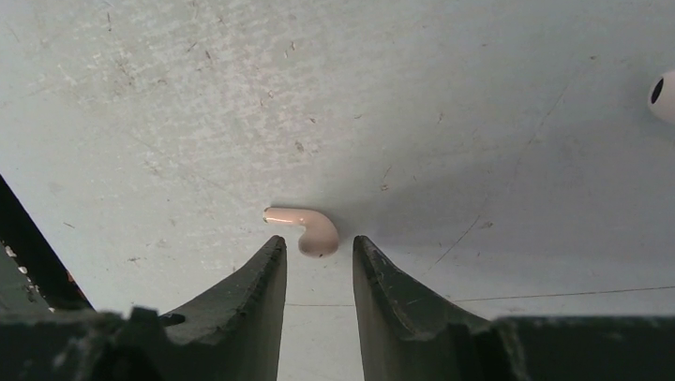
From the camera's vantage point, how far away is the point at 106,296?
8.83 inches

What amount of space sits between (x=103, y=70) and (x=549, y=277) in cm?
17.9

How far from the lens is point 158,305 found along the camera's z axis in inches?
8.43

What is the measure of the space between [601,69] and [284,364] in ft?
0.613

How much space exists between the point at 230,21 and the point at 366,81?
0.047 meters

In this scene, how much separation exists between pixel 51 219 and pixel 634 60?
25.0 centimetres

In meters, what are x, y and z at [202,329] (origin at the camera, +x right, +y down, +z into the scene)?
(-0.023, 0.023, 0.066)

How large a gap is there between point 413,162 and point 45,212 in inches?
7.48

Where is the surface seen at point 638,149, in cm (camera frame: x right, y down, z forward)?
(8.4, -1.1, 11.5)

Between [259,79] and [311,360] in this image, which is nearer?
[259,79]

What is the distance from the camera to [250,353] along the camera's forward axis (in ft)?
0.276

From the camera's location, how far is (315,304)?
180 millimetres

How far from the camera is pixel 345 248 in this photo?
6.30 inches

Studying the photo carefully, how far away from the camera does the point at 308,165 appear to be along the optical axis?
0.477ft

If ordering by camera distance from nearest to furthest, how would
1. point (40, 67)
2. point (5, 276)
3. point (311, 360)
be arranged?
point (40, 67) → point (311, 360) → point (5, 276)

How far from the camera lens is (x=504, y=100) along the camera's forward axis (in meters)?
0.118

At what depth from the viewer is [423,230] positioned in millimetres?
147

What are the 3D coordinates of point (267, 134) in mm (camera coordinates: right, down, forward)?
(-25, -20, 144)

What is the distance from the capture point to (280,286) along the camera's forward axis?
145 mm

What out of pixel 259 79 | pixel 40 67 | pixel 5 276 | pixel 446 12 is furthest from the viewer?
pixel 5 276

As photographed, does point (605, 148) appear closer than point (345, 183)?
Yes

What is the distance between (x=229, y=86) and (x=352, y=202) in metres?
0.060
